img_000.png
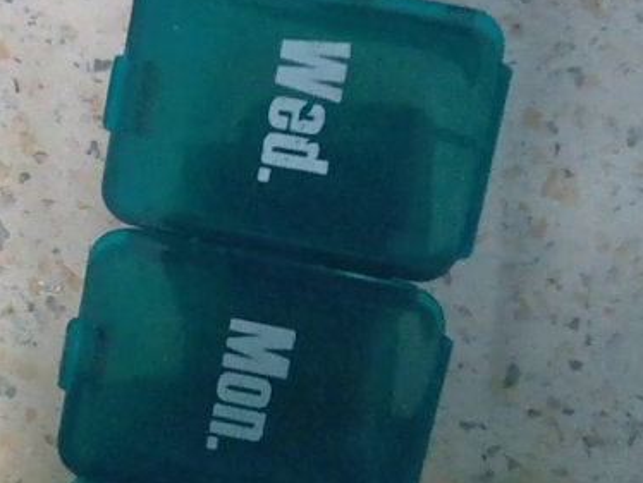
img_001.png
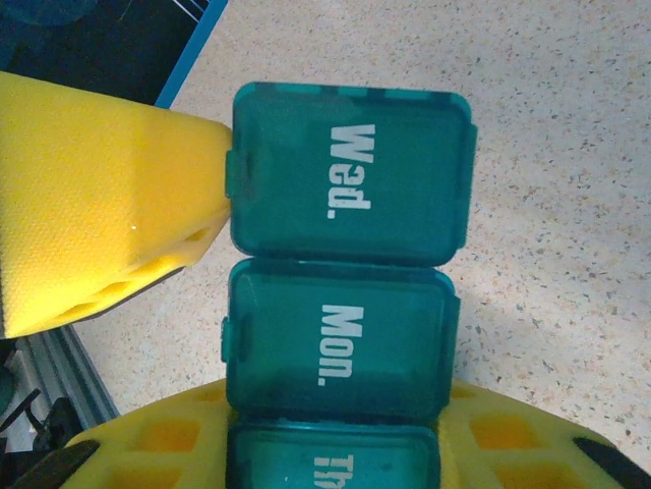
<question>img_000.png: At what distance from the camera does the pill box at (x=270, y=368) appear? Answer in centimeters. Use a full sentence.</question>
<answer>The depth of the pill box at (x=270, y=368) is 7.3 centimetres.</answer>
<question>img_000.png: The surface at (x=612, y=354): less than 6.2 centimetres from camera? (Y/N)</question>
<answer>N.</answer>
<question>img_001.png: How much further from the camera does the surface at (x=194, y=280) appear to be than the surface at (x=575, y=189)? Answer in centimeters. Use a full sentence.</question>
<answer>From the viewpoint, the surface at (x=194, y=280) is farther than the surface at (x=575, y=189) by approximately 17.8 centimetres.</answer>
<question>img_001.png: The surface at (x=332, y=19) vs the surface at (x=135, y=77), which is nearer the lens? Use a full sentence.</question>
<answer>Of the surface at (x=332, y=19) and the surface at (x=135, y=77), the camera is closer to the surface at (x=332, y=19).</answer>
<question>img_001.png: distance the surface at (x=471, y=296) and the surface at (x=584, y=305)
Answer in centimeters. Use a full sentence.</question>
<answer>From the surface at (x=471, y=296) to the surface at (x=584, y=305) it is 6.0 centimetres.</answer>
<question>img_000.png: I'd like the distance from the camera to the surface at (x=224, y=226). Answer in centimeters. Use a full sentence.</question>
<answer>The surface at (x=224, y=226) appears at a camera distance of 7.2 centimetres.</answer>
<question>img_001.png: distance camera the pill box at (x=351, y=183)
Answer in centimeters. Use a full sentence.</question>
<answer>Along the camera's viewing axis, the pill box at (x=351, y=183) is 6.5 centimetres out.</answer>
